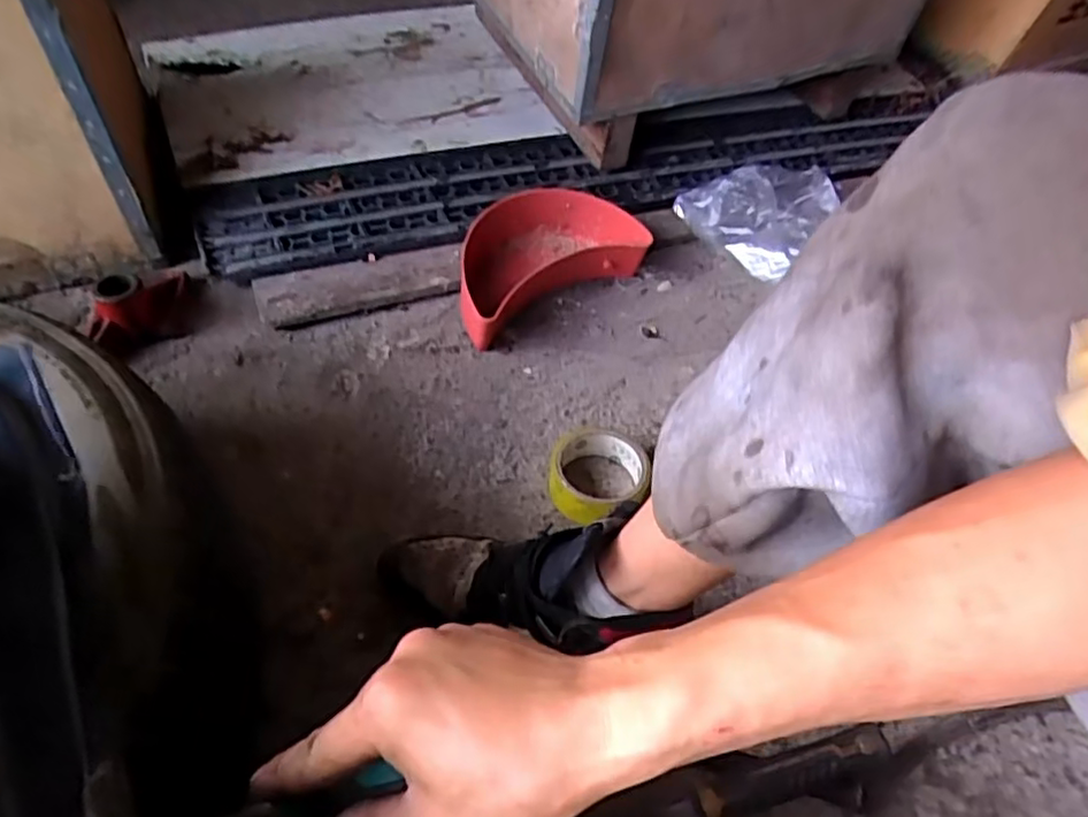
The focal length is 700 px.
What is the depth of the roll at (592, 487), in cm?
69.6
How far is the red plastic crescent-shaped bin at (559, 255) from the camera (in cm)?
85.4
